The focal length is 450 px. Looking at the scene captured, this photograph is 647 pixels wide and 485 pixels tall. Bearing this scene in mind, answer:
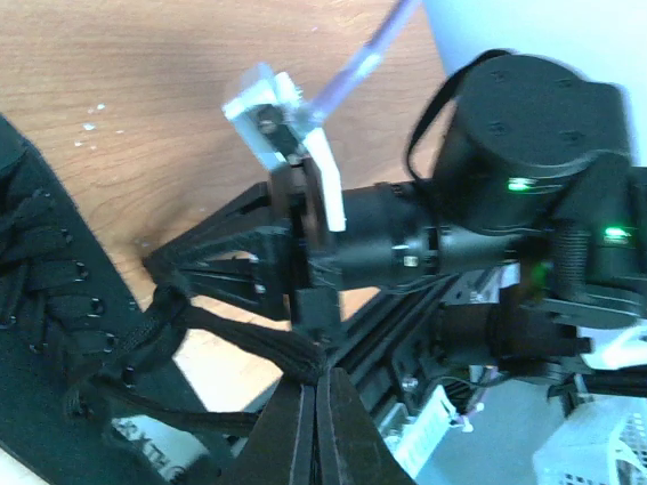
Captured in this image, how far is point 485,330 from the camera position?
429 millimetres

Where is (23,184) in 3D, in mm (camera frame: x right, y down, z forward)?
(-121, -24, 175)

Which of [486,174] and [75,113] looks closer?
[486,174]

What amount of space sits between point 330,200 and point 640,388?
636mm

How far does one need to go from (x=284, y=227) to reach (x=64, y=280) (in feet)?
0.319

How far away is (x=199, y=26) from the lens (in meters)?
0.312

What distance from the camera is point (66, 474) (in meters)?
0.183

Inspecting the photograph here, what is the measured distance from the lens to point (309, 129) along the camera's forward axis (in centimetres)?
19.1

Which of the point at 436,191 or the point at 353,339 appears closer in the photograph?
the point at 436,191

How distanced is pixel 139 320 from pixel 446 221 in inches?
6.11

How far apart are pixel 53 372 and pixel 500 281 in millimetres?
541

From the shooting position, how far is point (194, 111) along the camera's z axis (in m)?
0.299

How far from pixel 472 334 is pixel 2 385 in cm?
37.9

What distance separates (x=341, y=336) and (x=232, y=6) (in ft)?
0.881

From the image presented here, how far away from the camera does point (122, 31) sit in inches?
10.49

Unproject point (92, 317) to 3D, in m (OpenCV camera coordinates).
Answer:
(-0.095, 0.031, 0.181)

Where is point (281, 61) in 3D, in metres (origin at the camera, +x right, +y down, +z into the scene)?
(-0.036, -0.153, 0.371)

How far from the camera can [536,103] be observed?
174mm

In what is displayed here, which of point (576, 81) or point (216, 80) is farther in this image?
point (216, 80)

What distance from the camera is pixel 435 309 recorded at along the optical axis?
474 millimetres

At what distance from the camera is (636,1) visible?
21.18 inches

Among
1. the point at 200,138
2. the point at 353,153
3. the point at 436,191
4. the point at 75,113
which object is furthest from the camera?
the point at 353,153

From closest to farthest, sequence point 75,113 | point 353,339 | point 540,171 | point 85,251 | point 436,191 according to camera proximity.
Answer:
point 540,171 < point 85,251 < point 436,191 < point 75,113 < point 353,339
